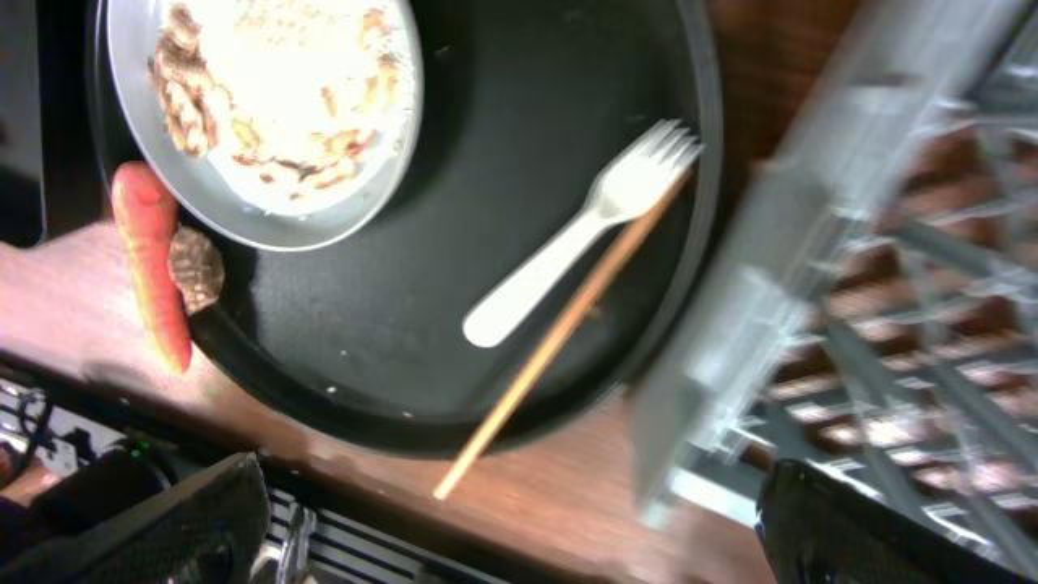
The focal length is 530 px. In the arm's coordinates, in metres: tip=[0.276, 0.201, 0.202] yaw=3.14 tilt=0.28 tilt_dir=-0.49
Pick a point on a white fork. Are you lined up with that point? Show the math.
White fork: pixel (578, 244)
Spot straight below the gripper: (608, 254)
Gap right in the image ≈ -0.016 m
Gap up in the image ≈ 0.004 m
Image right, in the arm's axes = (cos(yaw), sin(yaw)) = (cos(3.14), sin(3.14)) = (-1.000, 0.002)
Image up, in the arm's axes = (-sin(yaw), cos(yaw)) = (-0.002, -1.000)
Move = gap right · image right + gap up · image up = -0.016 · (-1.000, 0.002) + 0.004 · (-0.002, -1.000) = (0.016, -0.004) m
Target = tip + move = (0.276, 0.201) + (0.016, -0.004) = (0.292, 0.197) m
Length of the move = √(0.016² + (-0.004)²) = 0.016 m
Lined up (within 0.02 m)? 0.016 < 0.02, so yes
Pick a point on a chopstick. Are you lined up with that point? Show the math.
Chopstick: pixel (558, 331)
Spot straight below the gripper: (608, 254)
Gap right in the image ≈ -0.024 m
Gap up in the image ≈ -0.043 m
Image right, in the arm's axes = (cos(yaw), sin(yaw)) = (cos(3.14), sin(3.14)) = (-1.000, 0.002)
Image up, in the arm's axes = (-sin(yaw), cos(yaw)) = (-0.002, -1.000)
Move = gap right · image right + gap up · image up = -0.024 · (-1.000, 0.002) + (-0.043) · (-0.002, -1.000) = (0.024, 0.043) m
Target = tip + move = (0.276, 0.201) + (0.024, 0.043) = (0.300, 0.244) m
Length of the move = √(0.024² + 0.043²) = 0.049 m
Lined up (within 0.02 m)? 0.049 ≥ 0.02, so no
